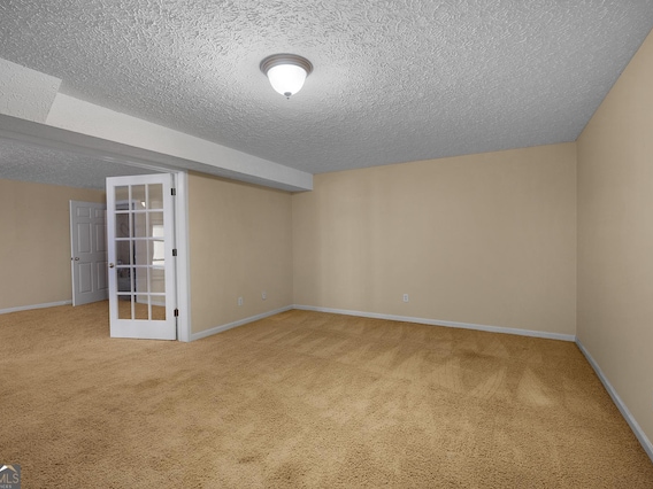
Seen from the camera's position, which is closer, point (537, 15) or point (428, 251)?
point (537, 15)

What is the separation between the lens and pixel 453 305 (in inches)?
190

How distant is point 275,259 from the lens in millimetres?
5726

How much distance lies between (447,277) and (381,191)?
5.35 ft

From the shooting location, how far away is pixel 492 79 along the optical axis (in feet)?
8.06

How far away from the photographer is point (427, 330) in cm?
469

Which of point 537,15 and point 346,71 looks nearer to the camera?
point 537,15

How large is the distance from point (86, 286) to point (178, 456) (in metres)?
6.23

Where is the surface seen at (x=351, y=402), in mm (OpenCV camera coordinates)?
(187, 1224, 2608)

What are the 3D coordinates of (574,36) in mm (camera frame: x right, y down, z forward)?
(1393, -1177, 1945)

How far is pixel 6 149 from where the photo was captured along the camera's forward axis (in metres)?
4.12

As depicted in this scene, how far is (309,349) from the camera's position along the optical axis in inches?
152

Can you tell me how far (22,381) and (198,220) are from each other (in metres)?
2.34

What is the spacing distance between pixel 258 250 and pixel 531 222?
3851 mm

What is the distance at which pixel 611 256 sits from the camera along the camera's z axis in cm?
273

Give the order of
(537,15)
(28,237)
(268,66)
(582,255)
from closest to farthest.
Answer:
(537,15), (268,66), (582,255), (28,237)

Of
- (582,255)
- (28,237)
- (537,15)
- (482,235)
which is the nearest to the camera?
(537,15)

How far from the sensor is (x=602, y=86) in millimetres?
2615

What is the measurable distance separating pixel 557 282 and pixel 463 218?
135 cm

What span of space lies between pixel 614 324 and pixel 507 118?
78.3 inches

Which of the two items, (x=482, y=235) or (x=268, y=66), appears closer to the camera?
(x=268, y=66)

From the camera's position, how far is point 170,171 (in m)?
4.10

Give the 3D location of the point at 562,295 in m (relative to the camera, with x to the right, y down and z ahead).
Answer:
(2.88, 0.62, 4.20)
